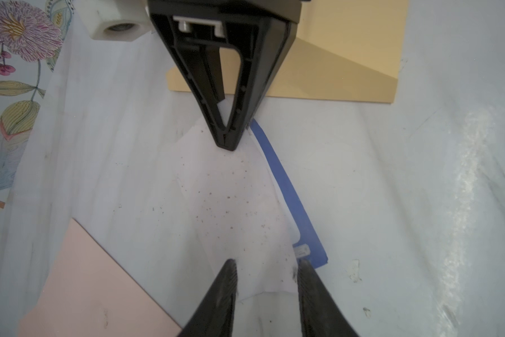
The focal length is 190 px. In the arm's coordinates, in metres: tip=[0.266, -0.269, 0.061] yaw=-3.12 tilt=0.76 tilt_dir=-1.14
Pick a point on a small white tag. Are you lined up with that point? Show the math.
Small white tag: at (301, 250)
Going straight down, the gripper lands at: (292, 250)
Offset right in the image ≈ 0.007 m
Offset up in the image ≈ 0.001 m
Image right, in the arm's axes = (cos(yaw), sin(yaw)) = (cos(-3.12), sin(-3.12)) = (-1.000, -0.022)
Image up, in the arm's axes = (-sin(yaw), cos(yaw)) = (0.022, -1.000)
Move = offset right × image right + offset up × image up = 0.007 × (-1.000, -0.022) + 0.001 × (0.022, -1.000) = (-0.007, -0.001) m
New position = tip + move = (0.266, -0.269) + (-0.007, -0.001) = (0.259, -0.270) m
Distance to move = √((-0.007)² + (-0.001)²) = 0.007 m
Lined up (within 0.02 m)? 0.007 < 0.02, so yes
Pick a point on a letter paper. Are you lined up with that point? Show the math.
Letter paper: at (234, 197)
Going straight down, the gripper lands at: (292, 250)
Offset right in the image ≈ -0.050 m
Offset up in the image ≈ 0.037 m
Image right, in the arm's axes = (cos(yaw), sin(yaw)) = (cos(-3.12), sin(-3.12)) = (-1.000, -0.022)
Image up, in the arm's axes = (-sin(yaw), cos(yaw)) = (0.022, -1.000)
Move = offset right × image right + offset up × image up = -0.050 × (-1.000, -0.022) + 0.037 × (0.022, -1.000) = (0.051, -0.036) m
New position = tip + move = (0.266, -0.269) + (0.051, -0.036) = (0.317, -0.305) m
Distance to move = √(0.051² + (-0.036)²) = 0.062 m
Lined up (within 0.02 m)? 0.062 ≥ 0.02, so no
